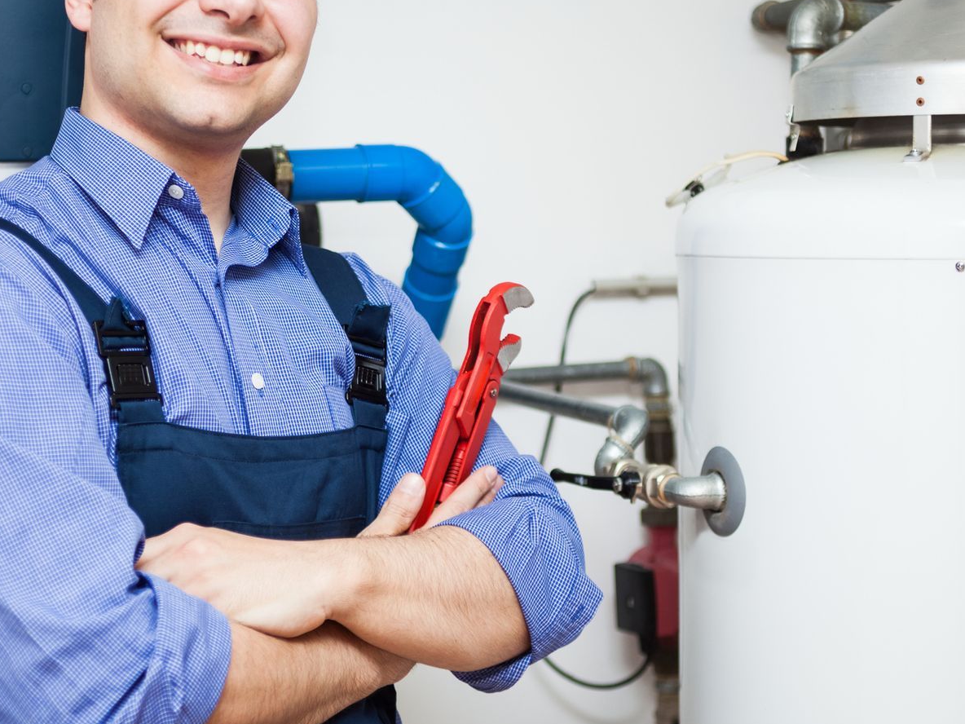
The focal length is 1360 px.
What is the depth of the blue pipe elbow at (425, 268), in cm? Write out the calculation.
Endpoints: (291, 151), (451, 307)
True size ≈ 27.3 cm
Size in the image = sqrt((451 - 291)^2 + (307 - 151)^2) = 223 px
Distance from the camera = focal length * true size / size in the image = 1360 * 27.3 / 223 = 166.5 cm
